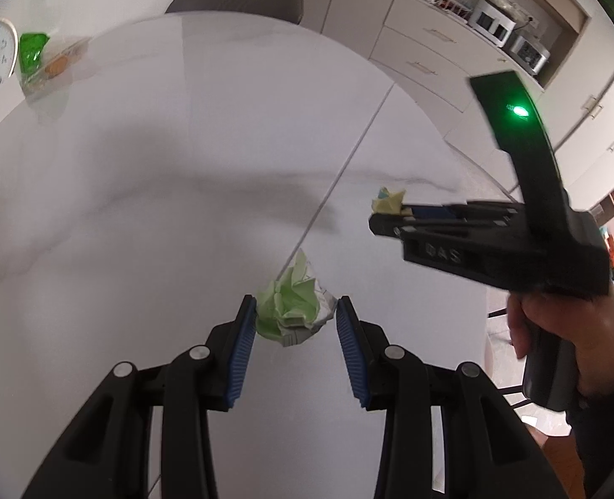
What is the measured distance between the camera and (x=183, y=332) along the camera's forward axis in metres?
0.163

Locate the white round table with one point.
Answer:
(173, 179)

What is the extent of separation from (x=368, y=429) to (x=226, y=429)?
106 millimetres

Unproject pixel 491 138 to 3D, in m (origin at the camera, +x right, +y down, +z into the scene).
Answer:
(1.377, -0.808, 1.429)

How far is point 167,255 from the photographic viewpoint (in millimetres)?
182

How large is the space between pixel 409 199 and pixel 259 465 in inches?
11.36

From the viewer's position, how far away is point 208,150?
23.5 cm

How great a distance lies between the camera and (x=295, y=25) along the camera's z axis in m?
0.469

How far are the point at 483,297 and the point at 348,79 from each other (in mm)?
388

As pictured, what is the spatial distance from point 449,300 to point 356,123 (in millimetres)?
242

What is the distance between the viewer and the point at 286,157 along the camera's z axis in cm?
25.2

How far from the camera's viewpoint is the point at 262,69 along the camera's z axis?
0.327 meters

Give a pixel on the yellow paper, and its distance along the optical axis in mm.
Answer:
(387, 201), 168 mm

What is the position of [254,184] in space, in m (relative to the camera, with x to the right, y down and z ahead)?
(-0.047, -0.059, 0.229)

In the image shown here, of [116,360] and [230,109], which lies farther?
[230,109]

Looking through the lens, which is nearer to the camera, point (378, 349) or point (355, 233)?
point (378, 349)

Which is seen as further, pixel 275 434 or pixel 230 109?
pixel 230 109

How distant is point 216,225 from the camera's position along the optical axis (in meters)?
0.204

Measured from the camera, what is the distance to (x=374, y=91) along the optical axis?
0.370 metres
